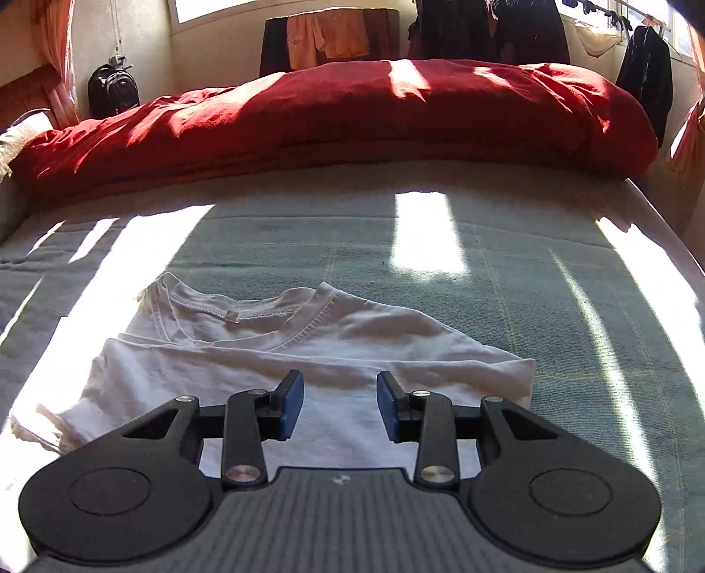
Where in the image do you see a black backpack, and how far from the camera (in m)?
[112, 90], 1.091 m

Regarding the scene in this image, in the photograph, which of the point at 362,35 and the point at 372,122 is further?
the point at 362,35

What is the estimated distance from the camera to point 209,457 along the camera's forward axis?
0.552ft

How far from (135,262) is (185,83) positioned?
225.9 cm

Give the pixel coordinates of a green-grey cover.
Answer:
(506,273)

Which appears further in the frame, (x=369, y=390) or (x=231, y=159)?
(x=231, y=159)

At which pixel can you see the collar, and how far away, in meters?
(247, 313), 0.282 meters

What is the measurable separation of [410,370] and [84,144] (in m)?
1.08

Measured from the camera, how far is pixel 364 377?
0.22m

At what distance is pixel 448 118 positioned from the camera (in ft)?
1.47

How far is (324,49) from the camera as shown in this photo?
3.789 feet

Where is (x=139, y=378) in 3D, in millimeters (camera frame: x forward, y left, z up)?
(236, 171, -64)

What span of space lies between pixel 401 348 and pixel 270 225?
24.3 centimetres

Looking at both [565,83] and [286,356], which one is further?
[565,83]

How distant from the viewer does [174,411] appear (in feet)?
0.25

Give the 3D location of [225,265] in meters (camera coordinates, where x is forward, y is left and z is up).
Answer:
(0.346, 0.127, 0.042)

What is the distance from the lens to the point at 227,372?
0.775 feet

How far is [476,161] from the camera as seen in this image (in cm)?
48.7

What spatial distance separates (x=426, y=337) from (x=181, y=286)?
24.8 cm

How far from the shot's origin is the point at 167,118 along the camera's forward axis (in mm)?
547

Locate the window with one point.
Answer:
(209, 6)
